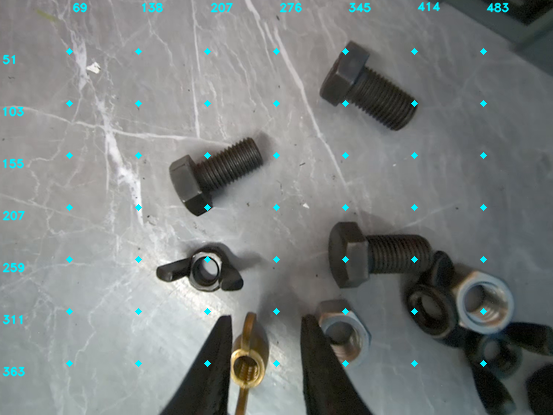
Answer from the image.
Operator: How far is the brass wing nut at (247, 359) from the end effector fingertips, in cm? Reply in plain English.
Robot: Estimated at 2.3 cm.
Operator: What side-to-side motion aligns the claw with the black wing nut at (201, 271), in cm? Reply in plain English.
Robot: Maybe 3.2 cm left.
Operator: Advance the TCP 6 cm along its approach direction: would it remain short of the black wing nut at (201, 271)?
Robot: Nope
